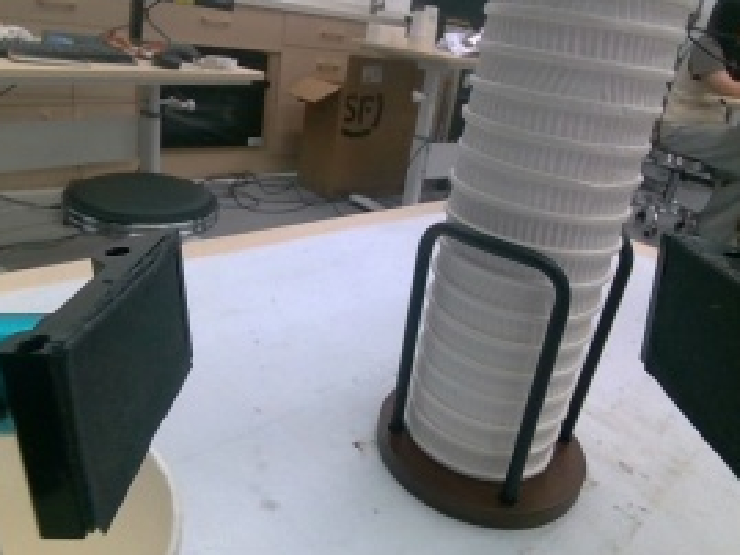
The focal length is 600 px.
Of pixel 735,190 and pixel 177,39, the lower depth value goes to pixel 177,39.
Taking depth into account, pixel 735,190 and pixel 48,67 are 10 feet apart.
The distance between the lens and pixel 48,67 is 4 feet.
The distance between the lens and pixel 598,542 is 1 foot.
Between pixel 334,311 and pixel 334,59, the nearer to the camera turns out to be pixel 334,311.
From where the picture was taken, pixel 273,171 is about 10 feet away.
